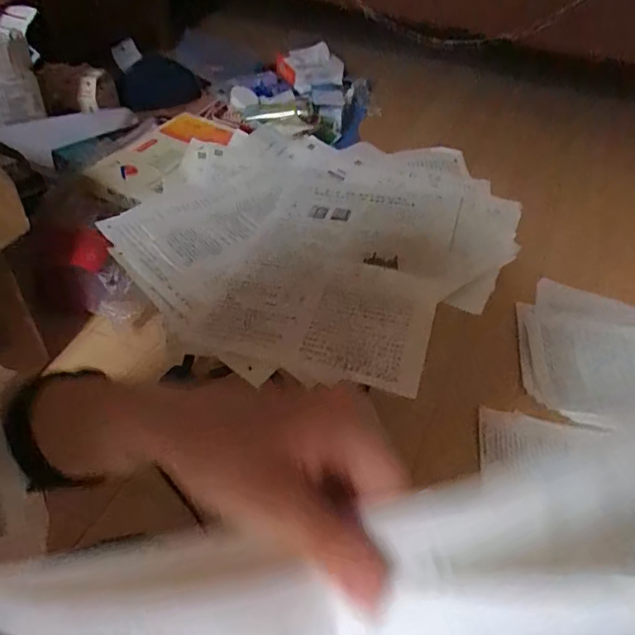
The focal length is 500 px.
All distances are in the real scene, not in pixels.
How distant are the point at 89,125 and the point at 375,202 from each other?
0.640m

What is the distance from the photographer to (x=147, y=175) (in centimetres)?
68.6

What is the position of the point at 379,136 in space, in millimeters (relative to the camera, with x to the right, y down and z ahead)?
(169, -490, 1356)

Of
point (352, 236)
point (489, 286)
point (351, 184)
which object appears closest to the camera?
point (489, 286)

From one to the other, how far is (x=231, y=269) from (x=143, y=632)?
312 millimetres

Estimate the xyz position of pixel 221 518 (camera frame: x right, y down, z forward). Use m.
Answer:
(-0.035, 0.073, 0.182)

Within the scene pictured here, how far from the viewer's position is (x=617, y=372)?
758mm

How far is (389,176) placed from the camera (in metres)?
0.596

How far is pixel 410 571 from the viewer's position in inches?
6.51

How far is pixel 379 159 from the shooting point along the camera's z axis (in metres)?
0.624

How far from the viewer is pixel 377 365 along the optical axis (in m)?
0.396

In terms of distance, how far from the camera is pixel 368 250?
1.630 ft

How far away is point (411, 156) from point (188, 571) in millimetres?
552

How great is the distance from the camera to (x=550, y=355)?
0.777 meters

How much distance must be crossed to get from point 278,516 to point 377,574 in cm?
4.0

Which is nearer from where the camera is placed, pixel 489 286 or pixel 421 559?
pixel 421 559

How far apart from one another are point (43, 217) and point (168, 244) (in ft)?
1.115

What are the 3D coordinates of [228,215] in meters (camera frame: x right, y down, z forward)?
(-0.096, -0.111, 0.545)

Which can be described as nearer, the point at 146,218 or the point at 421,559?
the point at 421,559

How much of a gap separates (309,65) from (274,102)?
398 mm

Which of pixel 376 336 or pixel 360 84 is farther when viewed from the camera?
pixel 360 84

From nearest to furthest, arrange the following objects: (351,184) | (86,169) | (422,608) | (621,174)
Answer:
(422,608), (351,184), (86,169), (621,174)

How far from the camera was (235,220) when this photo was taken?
21.32 inches
